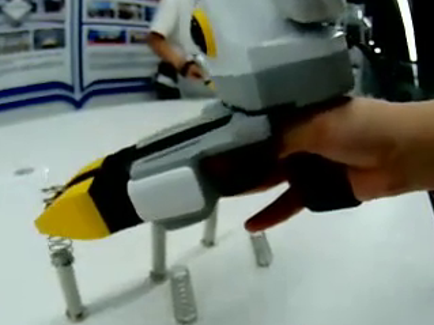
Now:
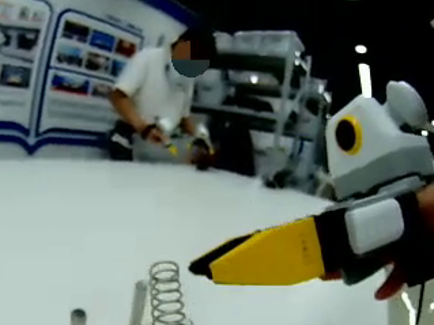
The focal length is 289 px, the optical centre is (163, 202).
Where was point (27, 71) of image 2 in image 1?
[61, 31]
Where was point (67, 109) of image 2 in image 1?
[108, 60]
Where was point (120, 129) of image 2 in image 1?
[164, 70]
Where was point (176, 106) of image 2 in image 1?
hidden
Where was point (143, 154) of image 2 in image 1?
[189, 91]
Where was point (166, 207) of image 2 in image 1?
hidden
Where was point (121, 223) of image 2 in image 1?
hidden
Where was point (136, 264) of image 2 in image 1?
hidden
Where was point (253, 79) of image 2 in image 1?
hidden
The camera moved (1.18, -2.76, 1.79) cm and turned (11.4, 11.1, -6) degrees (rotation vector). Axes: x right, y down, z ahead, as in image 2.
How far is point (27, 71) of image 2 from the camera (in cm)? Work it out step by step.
Same point in image 1: (61, 31)
Lens distortion: too large to triangulate
Depth: about 189.3 cm
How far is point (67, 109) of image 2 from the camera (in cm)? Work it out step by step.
Same point in image 1: (108, 60)
Lens distortion: too large to triangulate
Depth: about 228.4 cm
